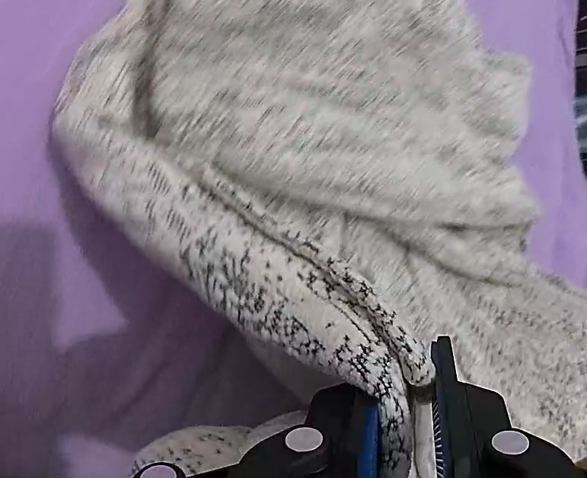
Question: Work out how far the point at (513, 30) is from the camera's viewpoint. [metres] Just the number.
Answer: 0.630

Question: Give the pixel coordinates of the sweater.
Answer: (291, 112)

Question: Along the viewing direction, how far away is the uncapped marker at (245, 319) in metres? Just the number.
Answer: not in frame

